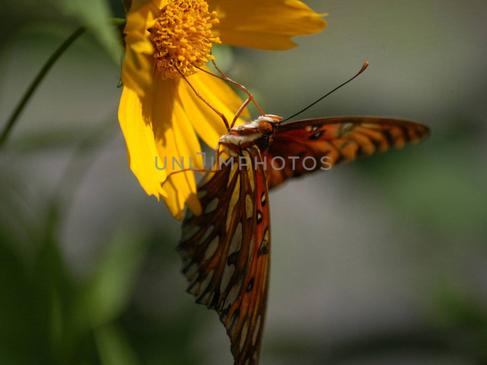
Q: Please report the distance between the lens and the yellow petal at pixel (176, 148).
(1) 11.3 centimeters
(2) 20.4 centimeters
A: (1)
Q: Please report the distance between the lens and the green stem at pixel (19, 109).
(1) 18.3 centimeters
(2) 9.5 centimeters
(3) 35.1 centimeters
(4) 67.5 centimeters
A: (2)
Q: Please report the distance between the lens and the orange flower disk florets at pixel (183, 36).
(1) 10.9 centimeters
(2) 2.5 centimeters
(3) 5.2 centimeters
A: (1)
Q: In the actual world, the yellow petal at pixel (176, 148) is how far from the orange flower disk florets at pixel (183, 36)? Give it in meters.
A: 0.017 meters.
